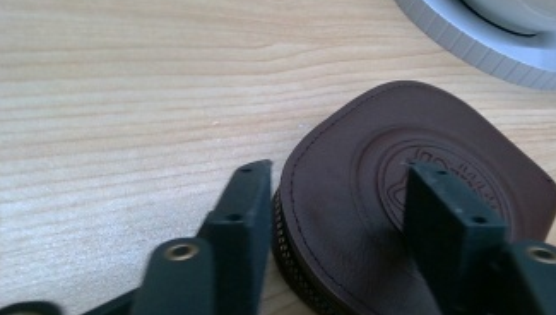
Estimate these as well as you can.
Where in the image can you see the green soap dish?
The camera can't see the green soap dish from here.
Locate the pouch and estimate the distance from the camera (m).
x=339, y=202, 0.111m
